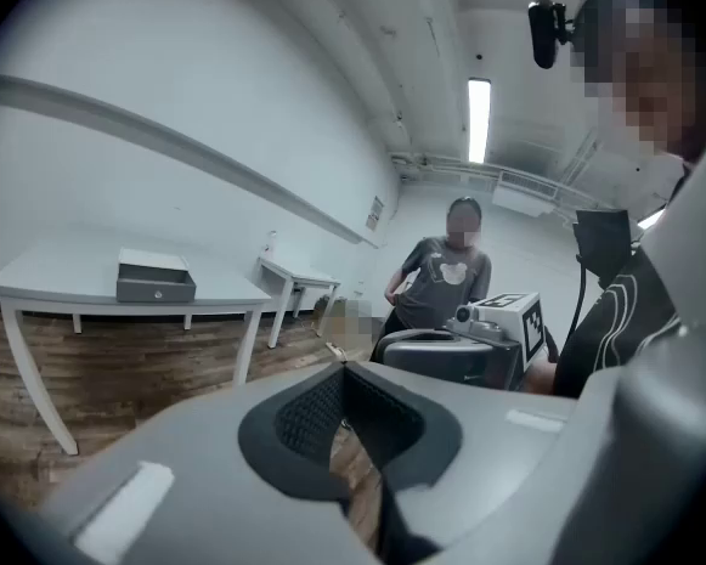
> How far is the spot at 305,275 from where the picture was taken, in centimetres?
Roughly 162.6cm
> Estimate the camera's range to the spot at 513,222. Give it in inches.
Roughly 98.5in
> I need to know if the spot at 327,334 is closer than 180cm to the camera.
No
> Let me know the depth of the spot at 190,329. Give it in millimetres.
Roughly 1242mm
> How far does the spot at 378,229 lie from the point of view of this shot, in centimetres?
Roughly 323.4cm
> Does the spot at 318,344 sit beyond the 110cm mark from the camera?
Yes
